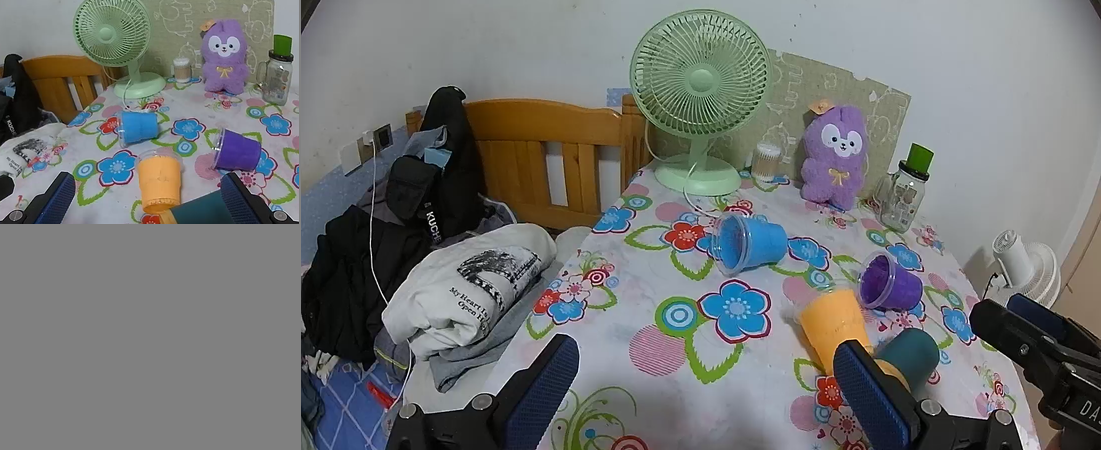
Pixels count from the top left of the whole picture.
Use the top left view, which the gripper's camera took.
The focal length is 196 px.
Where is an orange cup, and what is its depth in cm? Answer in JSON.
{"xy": [158, 179], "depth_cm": 26.0}
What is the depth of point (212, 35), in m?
0.51
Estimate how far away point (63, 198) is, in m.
0.10
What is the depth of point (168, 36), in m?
0.61
